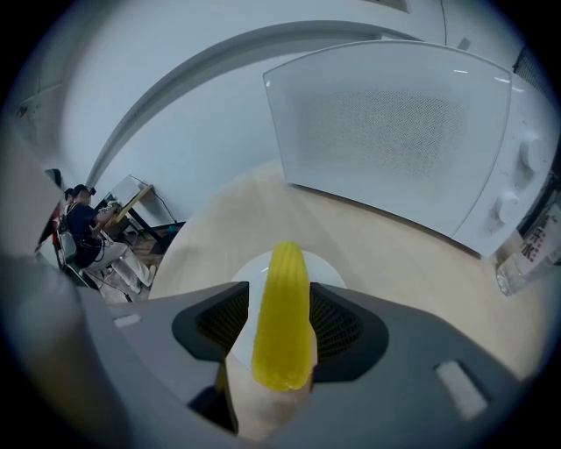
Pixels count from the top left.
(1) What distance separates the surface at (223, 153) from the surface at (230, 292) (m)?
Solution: 1.233
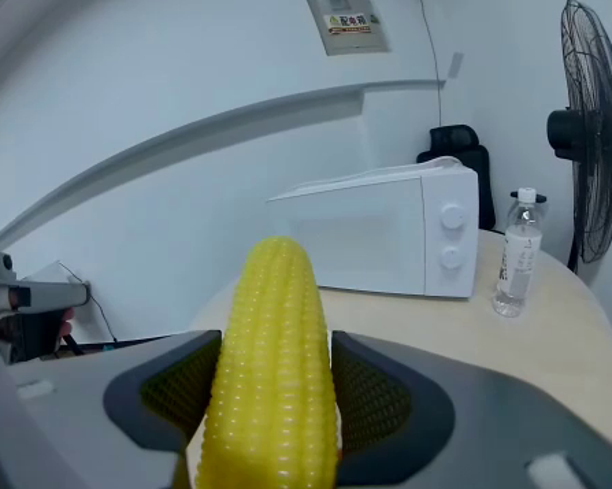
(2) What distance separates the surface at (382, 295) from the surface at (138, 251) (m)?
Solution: 1.583
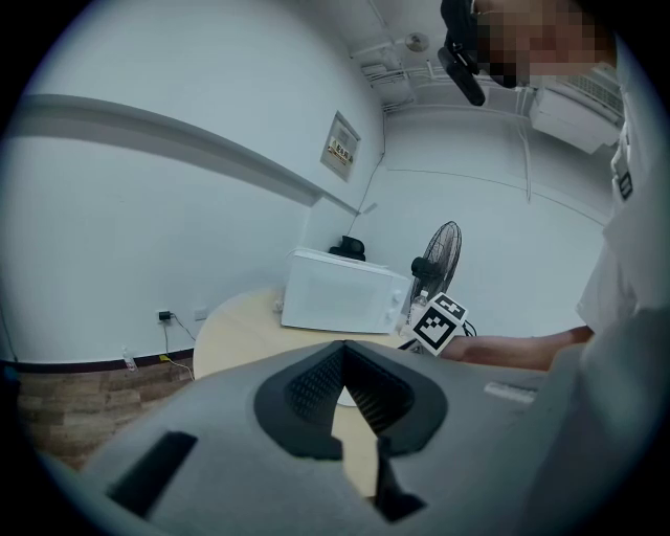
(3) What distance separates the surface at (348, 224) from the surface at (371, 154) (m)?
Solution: 0.936
